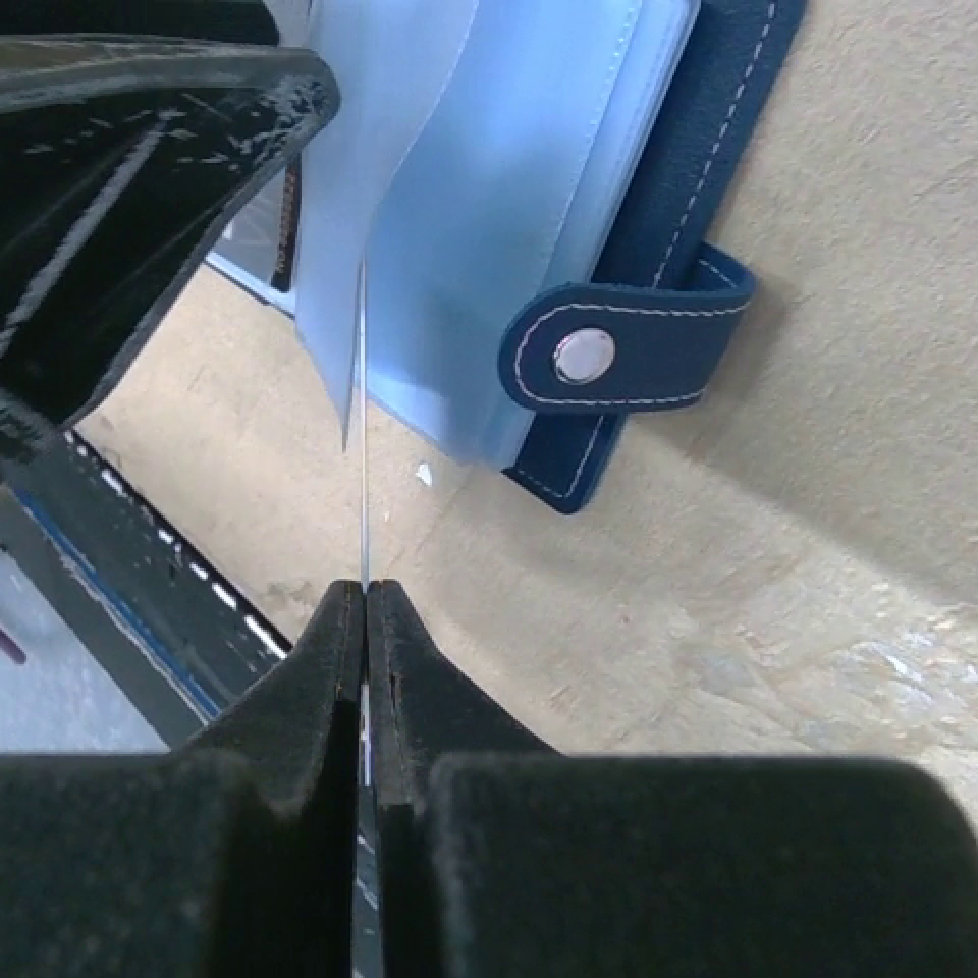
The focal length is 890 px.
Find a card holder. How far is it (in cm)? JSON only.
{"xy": [614, 345], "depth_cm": 13.6}
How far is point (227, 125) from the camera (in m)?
0.143
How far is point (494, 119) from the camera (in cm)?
16.5
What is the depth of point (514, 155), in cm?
16.4
